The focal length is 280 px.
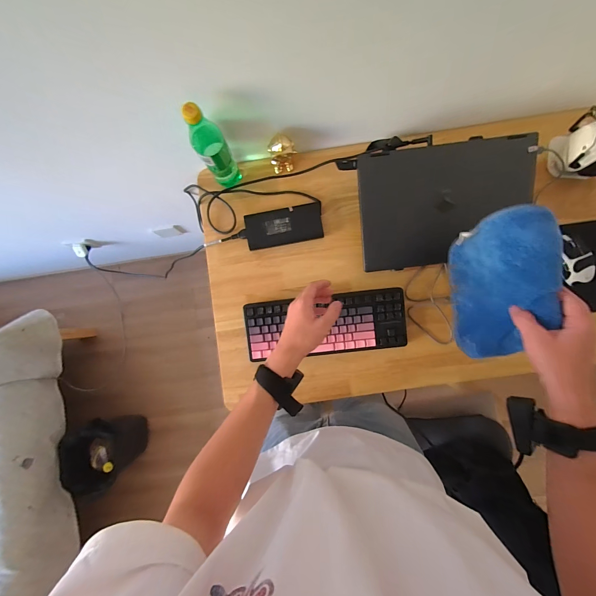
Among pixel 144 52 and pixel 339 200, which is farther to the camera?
pixel 144 52

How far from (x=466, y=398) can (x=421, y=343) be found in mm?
413

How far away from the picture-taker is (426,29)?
74.3cm

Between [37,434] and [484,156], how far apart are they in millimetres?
1551

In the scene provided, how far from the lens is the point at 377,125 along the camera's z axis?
0.931 metres

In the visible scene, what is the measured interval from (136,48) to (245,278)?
1.123m

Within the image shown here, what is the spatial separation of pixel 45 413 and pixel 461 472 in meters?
1.362

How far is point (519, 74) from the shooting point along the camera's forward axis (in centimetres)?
68.4

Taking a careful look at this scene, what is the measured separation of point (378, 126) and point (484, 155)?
45.0cm

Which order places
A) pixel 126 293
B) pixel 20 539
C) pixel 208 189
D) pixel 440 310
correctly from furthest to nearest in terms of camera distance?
pixel 126 293 > pixel 20 539 > pixel 208 189 > pixel 440 310

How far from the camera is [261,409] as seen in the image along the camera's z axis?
38.9 centimetres

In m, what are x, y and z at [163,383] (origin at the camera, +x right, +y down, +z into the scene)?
(-0.725, 0.457, 1.514)

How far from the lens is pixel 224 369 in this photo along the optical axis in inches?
25.99

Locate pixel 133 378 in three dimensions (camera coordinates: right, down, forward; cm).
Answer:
(-84.8, 41.6, 145.7)

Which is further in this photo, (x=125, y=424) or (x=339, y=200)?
(x=125, y=424)

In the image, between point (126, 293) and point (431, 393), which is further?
point (126, 293)

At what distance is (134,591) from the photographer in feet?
0.714

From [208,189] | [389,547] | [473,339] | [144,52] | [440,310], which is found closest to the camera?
[389,547]

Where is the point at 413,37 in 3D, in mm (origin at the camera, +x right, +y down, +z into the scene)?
(311, -702, 760)

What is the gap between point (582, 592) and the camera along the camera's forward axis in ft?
0.954

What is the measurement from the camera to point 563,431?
0.333 meters

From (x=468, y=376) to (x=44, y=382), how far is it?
4.701ft

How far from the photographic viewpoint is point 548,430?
0.345 meters
